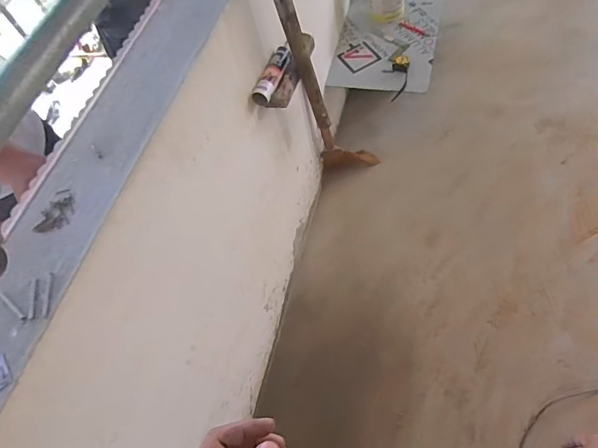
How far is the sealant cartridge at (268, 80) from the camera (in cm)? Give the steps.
Endpoints: (287, 46), (256, 104)
True span ~ 19.2 cm
Apparent span = sqrt((287 - 256)**2 + (104 - 46)**2) = 66 px
Focal length ~ 420 px
Distance from the camera = focal length * true span / apparent span = 420 * 19.2 / 66 = 122.2 cm
